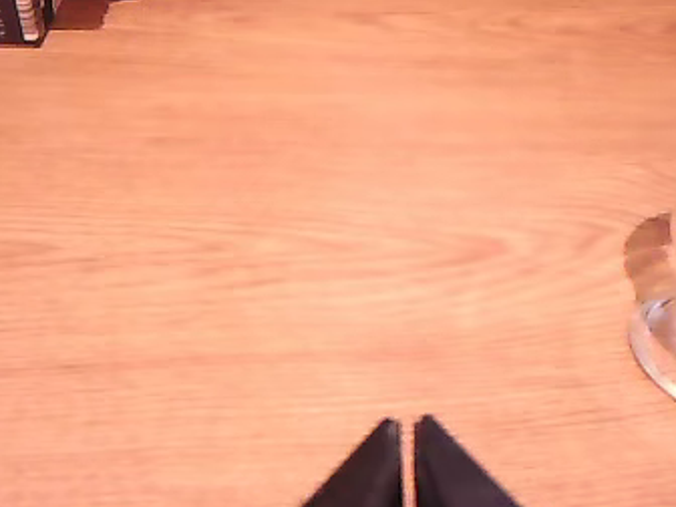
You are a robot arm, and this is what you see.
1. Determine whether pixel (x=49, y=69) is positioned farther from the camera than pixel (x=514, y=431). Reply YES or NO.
YES.
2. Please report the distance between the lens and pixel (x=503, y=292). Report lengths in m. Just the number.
0.287
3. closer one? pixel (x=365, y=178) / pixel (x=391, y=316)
pixel (x=391, y=316)
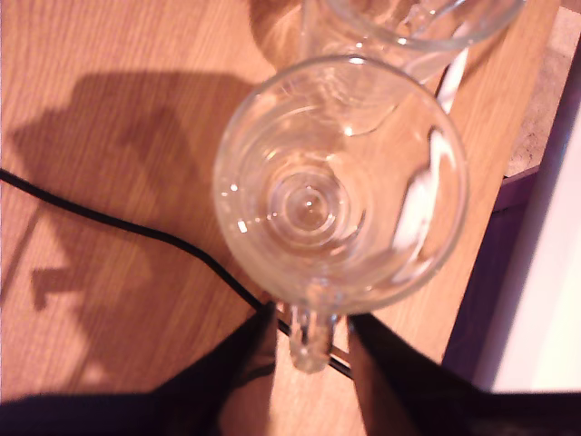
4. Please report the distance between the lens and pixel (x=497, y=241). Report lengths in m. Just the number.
0.231
